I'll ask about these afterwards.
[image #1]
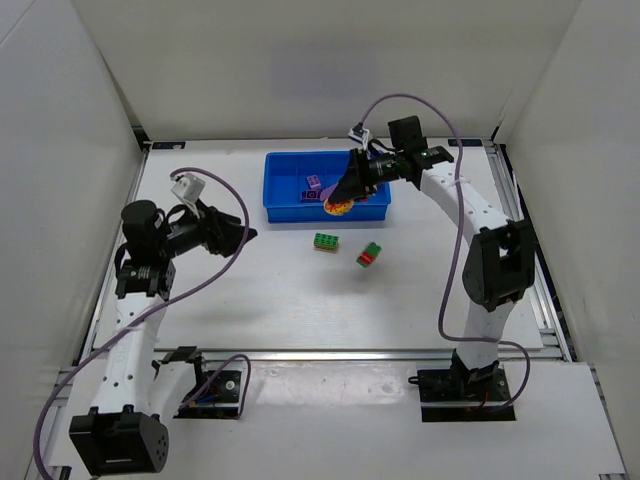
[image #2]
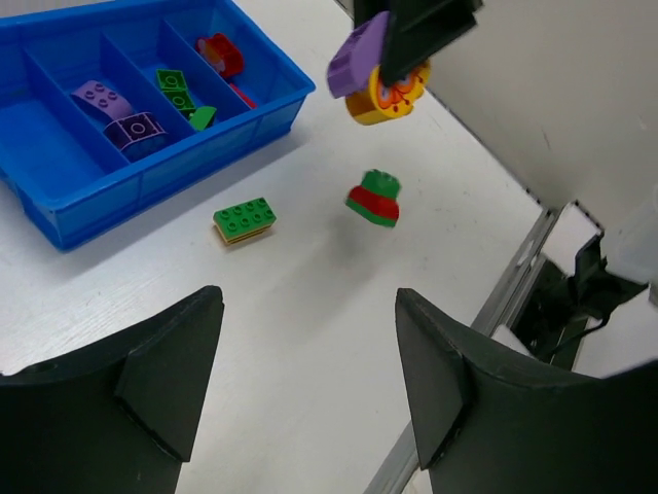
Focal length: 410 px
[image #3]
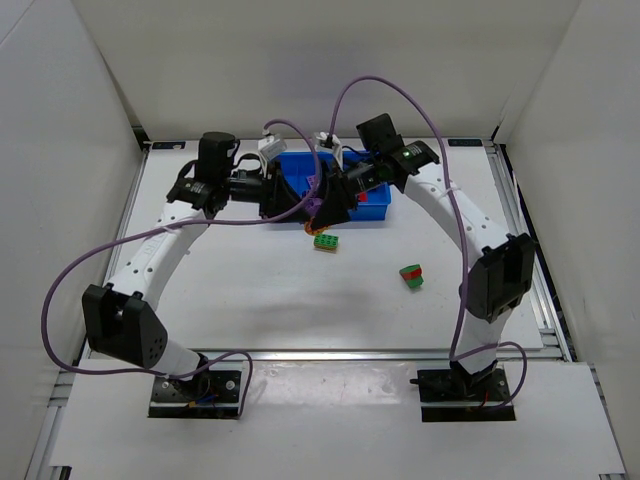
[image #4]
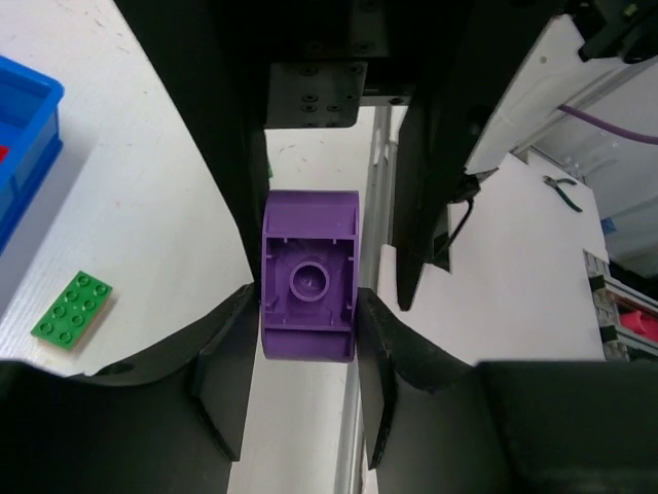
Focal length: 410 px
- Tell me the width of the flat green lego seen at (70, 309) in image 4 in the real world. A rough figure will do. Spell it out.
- three centimetres
